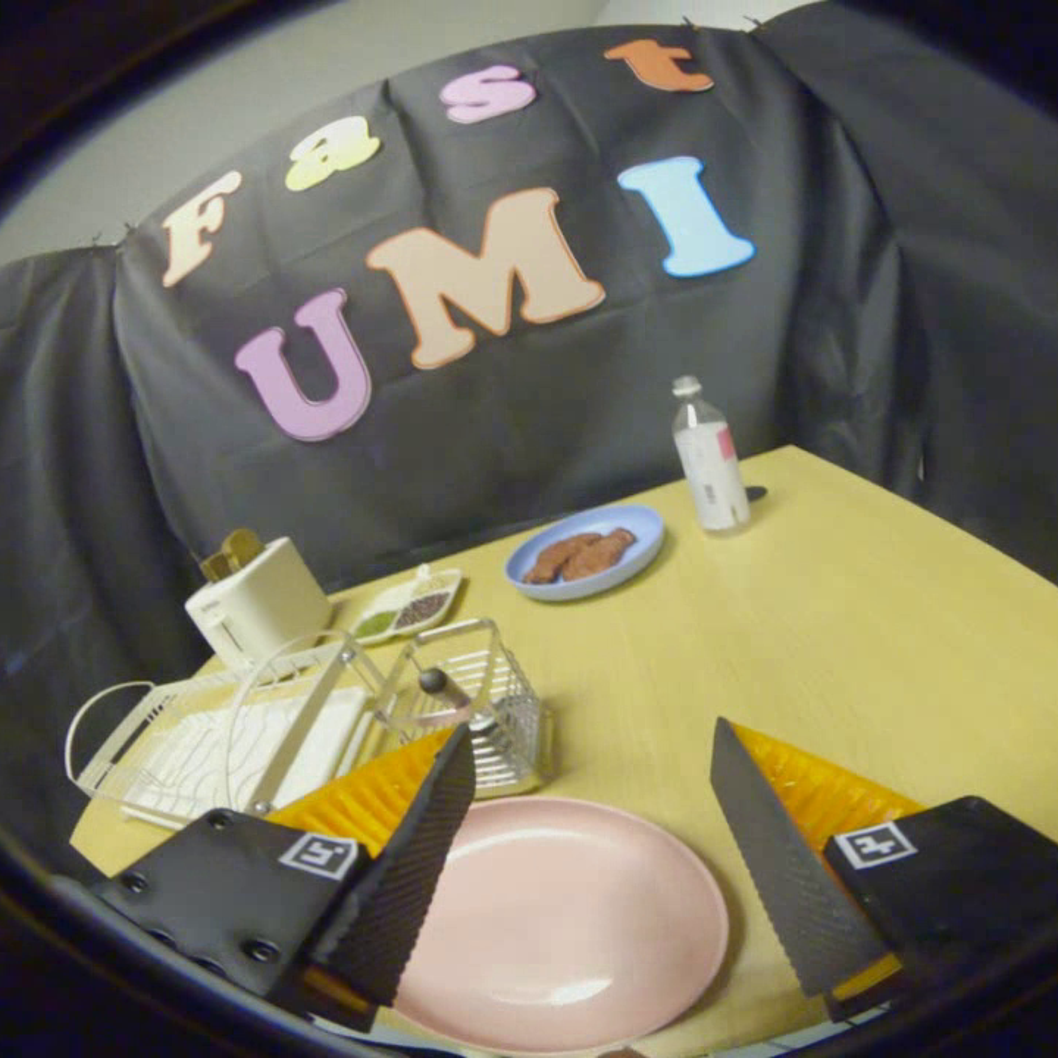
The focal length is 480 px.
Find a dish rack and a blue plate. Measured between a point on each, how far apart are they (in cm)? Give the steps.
Dish rack: at (510, 703), depth ~ 30.3 cm
Blue plate: at (628, 516), depth ~ 65.8 cm
Difference across the image ~ 19.8 cm
Depth difference = 65.8 - 30.3 = 35.5 cm
Distance = sqrt(difference across the image**2 + depth difference**2) = sqrt(19.8**2 + 35.5**2) = 40.6 cm
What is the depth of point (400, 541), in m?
0.952
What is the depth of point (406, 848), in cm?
7.8
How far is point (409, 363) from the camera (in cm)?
78.3
